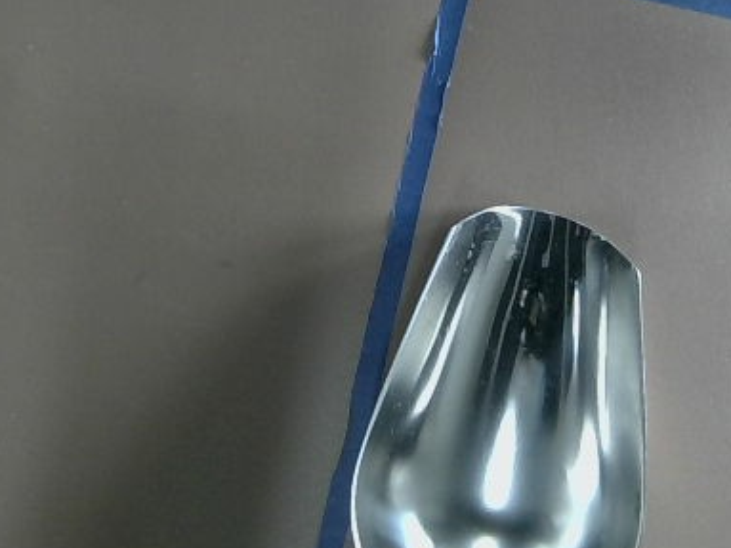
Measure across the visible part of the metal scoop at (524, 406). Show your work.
Actual span ~ 9.7 cm
Edge pixels: (376, 406), (644, 406)
Apparent span = 644 - 376 = 268 px
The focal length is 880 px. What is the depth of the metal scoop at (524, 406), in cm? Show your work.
Distance from the camera = focal length * actual span / apparent span = 880 * 9.7 / 268 = 31.9 cm
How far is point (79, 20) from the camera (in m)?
0.34
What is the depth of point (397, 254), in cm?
33.6
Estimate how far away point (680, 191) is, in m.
0.34
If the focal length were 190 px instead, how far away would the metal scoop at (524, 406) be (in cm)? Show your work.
Distance from the camera = focal length * actual span / apparent span = 190 * 9.7 / 268 = 6.9 cm
